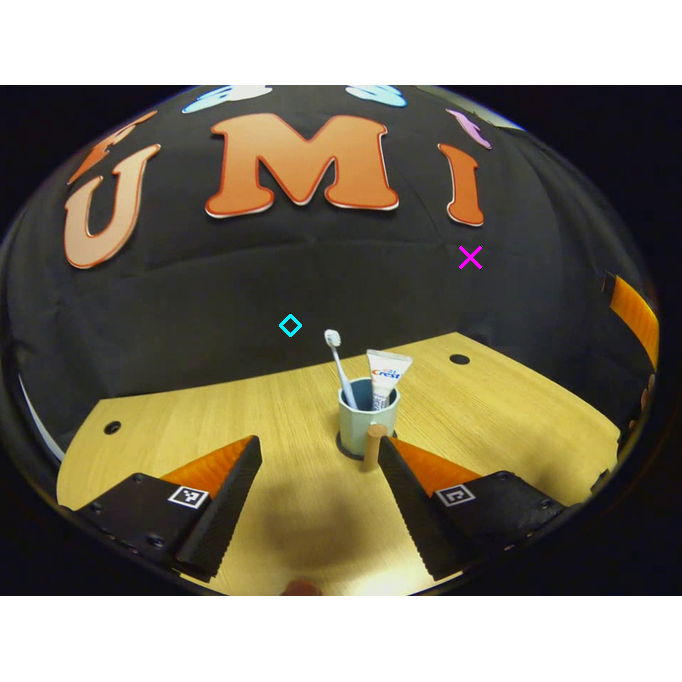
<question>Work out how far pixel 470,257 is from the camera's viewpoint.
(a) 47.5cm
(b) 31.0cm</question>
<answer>a</answer>
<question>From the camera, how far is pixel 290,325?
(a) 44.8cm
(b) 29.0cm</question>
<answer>a</answer>
